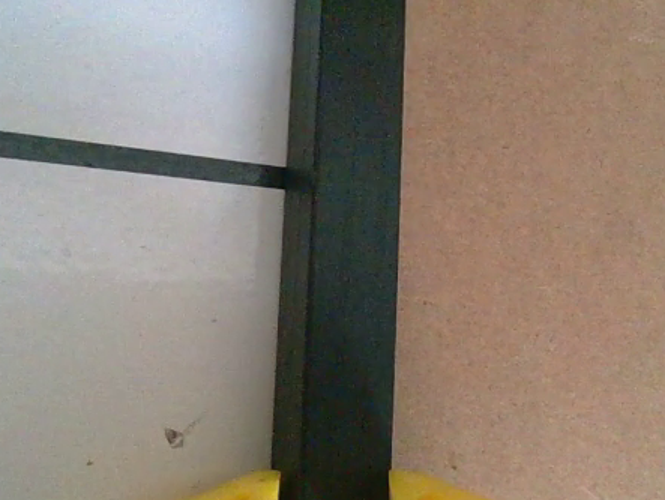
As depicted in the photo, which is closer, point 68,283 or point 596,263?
point 68,283

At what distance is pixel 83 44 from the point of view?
0.094 metres

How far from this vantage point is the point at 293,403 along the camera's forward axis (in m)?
0.087

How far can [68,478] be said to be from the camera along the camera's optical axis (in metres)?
0.085

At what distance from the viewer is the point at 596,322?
0.395ft

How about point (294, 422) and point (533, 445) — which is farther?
point (533, 445)

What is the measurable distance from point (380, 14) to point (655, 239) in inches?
3.10

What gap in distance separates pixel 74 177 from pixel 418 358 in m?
0.064

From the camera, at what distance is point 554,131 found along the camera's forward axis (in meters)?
0.122

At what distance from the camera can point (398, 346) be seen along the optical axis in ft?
0.338

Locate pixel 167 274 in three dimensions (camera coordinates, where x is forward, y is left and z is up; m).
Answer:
(0.094, 0.026, -0.004)

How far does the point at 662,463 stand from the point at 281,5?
0.119 meters

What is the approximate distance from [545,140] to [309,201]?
5.8 cm

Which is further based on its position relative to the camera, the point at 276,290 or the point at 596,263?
the point at 596,263

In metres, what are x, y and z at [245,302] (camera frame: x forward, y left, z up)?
(0.098, 0.015, -0.009)

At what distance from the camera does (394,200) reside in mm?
92

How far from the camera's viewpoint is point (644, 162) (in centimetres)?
13.0

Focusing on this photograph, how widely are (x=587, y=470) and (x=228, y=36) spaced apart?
0.348ft

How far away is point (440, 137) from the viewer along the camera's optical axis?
0.367 feet

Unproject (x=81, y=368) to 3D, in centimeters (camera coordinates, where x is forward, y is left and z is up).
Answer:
(8.7, 3.8, -1.8)

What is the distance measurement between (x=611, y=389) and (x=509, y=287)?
32 mm
